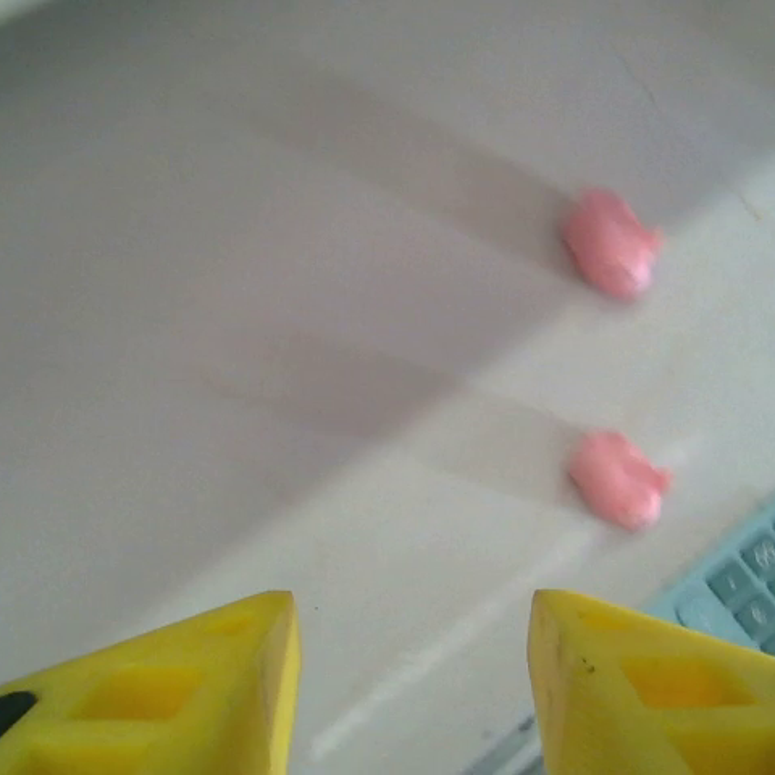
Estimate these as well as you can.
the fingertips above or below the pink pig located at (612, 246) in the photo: below
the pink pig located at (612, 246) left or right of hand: right
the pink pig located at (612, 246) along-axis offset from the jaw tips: 201 mm
